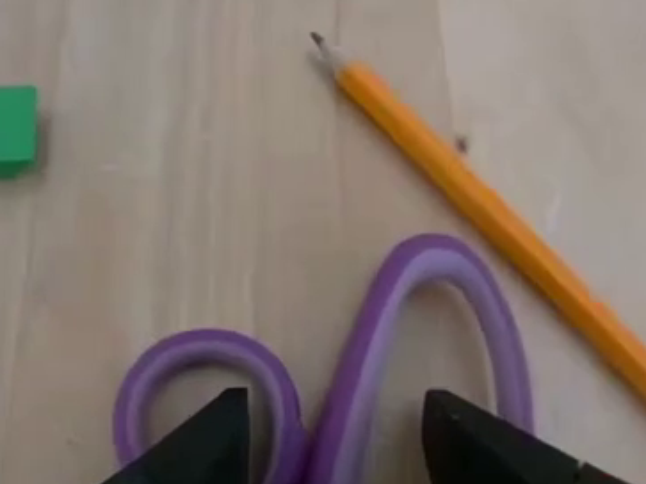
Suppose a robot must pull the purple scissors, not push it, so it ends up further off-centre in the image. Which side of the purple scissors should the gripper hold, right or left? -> Right
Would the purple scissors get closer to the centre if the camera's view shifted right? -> Yes
